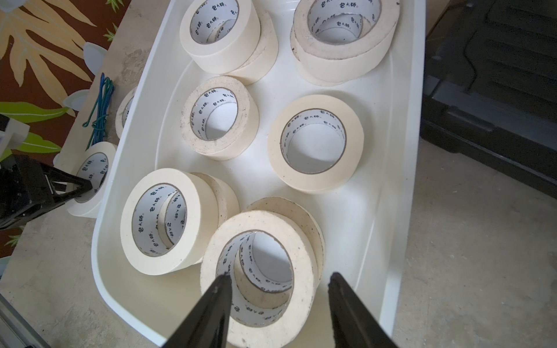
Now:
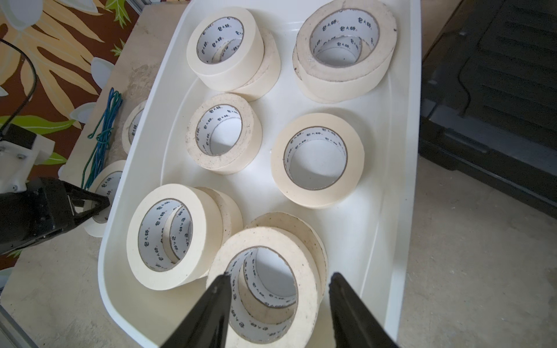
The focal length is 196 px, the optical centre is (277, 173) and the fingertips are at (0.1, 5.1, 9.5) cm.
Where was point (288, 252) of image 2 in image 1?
[284, 235]
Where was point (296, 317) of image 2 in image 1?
[291, 301]
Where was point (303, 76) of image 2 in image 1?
[301, 56]
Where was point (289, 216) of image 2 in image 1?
[286, 201]
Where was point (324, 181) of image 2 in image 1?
[322, 166]
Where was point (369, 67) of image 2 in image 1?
[370, 43]
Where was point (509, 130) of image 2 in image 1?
[516, 106]
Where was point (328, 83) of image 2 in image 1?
[327, 61]
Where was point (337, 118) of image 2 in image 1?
[336, 100]
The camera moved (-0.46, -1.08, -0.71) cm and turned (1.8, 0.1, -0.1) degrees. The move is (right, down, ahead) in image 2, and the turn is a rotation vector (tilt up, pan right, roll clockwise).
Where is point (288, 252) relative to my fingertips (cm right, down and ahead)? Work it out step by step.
Same point in image 1: (284, 235)
Lens distortion: small, but non-square pixels can throw off triangulation
Estimated depth: about 19.4 cm
Right of the camera: about 1.1 cm
Down from the camera: about 7.3 cm
Offset = (right, down, depth) - fingertips = (1.1, 7.3, 19.4) - (0.1, 5.1, 9.5) = (1.0, 2.2, 9.9) cm
Between the fingers? no
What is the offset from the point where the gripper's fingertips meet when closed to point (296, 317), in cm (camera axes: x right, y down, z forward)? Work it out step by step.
Same point in image 1: (291, 301)
Lens distortion: small
With the camera's turn undone = (291, 301) rotated by (-1.8, -0.1, 0.1) degrees = (291, 310)
Parallax in y = 310 - 317 = -7 px, too small to triangulate
Estimated depth: about 17.9 cm
Right of the camera: about 1.7 cm
Down from the camera: about 12.3 cm
Offset = (right, down, depth) - fingertips = (1.7, 12.3, 17.9) - (0.1, 5.1, 9.5) = (1.6, 7.2, 8.4) cm
Between the fingers? no
